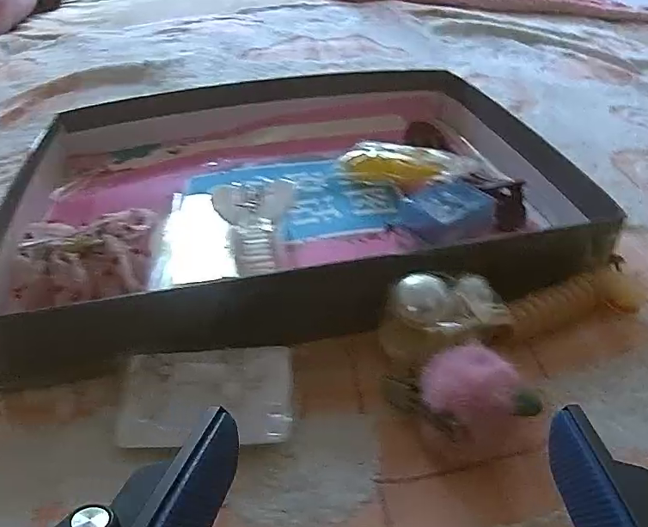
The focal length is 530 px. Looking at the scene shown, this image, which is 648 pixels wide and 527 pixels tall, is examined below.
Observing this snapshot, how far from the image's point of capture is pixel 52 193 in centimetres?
31.4

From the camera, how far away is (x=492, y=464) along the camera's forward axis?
6.43 inches

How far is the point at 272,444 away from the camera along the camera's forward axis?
0.173 metres

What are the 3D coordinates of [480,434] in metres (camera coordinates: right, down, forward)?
(0.047, 0.052, 0.151)

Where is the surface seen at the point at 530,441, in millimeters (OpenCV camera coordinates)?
(72, 63, 169)

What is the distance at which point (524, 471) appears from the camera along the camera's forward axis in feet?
0.522

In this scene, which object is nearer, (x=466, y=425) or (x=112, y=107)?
(x=466, y=425)

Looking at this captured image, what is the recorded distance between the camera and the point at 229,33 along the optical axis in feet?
2.006

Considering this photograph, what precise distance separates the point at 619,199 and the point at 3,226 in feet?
1.215

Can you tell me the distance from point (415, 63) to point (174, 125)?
283mm

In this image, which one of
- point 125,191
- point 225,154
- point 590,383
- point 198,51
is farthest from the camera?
point 198,51

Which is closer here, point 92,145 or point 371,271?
point 371,271

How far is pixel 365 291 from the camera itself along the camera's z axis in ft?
0.670

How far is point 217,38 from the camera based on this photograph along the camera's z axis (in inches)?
23.80

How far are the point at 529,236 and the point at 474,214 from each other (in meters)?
0.044

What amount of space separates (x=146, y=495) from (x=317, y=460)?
0.094 meters

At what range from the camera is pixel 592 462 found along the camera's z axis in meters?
0.083

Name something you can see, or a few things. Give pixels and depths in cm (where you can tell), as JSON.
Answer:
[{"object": "yellow coil tie", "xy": [567, 297]}, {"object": "shallow dark tray", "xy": [253, 315], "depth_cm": 19.8}, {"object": "pink pom-pom clip", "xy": [470, 380], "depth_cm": 15.5}, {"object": "white card", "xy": [207, 396]}]
